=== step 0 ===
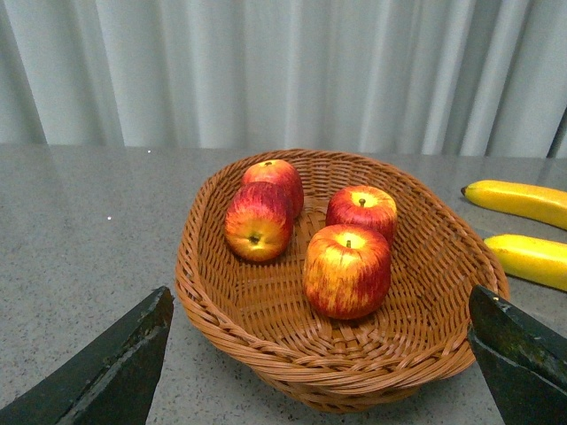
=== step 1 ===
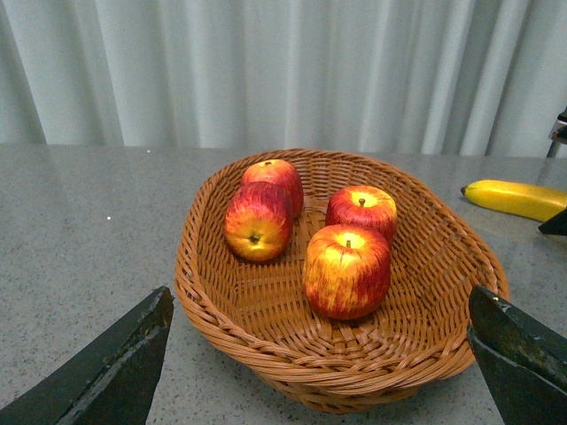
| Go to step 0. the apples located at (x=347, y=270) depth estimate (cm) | 24.3 |
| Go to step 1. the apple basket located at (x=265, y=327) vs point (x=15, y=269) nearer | apple basket located at (x=265, y=327) |
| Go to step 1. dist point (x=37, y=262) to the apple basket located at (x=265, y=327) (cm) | 25.4 |
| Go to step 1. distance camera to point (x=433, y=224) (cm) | 33.1 |
